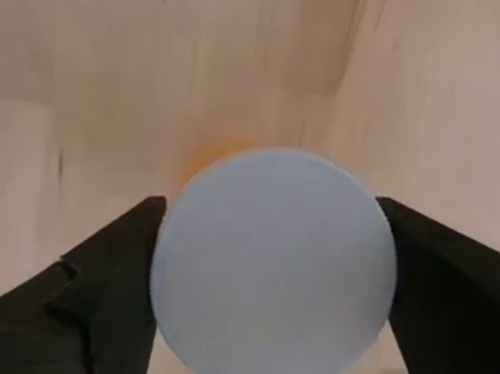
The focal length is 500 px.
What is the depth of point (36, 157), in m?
0.159
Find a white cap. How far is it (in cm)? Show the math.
Location: (273, 260)
Endpoints: (151, 273), (394, 273)
Size in the image = 394 − 151 = 243 px
Actual size ≈ 4.1 cm
Depth = focal length × actual size ÷ size in the image = 500 × 4.1 ÷ 243 = 8.4 cm
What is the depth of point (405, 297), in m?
0.088
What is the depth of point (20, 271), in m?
0.166
